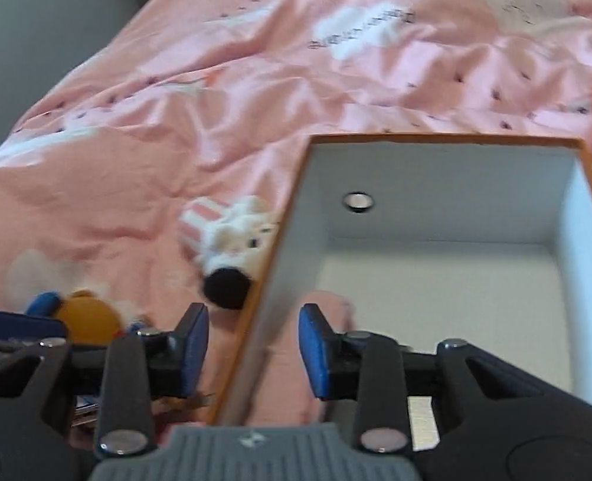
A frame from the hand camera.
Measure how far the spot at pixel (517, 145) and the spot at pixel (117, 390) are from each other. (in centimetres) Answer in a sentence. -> The spot at pixel (517, 145) and the spot at pixel (117, 390) are 30.5 centimeters apart.
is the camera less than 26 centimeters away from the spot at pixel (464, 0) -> nope
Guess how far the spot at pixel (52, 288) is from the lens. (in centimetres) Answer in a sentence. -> The range from the camera to the spot at pixel (52, 288) is 31.5 centimeters.
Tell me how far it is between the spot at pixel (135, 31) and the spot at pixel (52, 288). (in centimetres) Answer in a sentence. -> The spot at pixel (52, 288) lies at a distance from the spot at pixel (135, 31) of about 70.3 centimeters.
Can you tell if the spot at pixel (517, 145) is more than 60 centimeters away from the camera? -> nope
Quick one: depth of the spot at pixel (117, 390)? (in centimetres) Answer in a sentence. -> Along the camera's viewing axis, the spot at pixel (117, 390) is 7.0 centimeters out.
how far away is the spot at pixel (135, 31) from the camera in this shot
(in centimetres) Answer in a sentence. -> The range from the camera to the spot at pixel (135, 31) is 81.1 centimeters.
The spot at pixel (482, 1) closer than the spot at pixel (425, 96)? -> nope
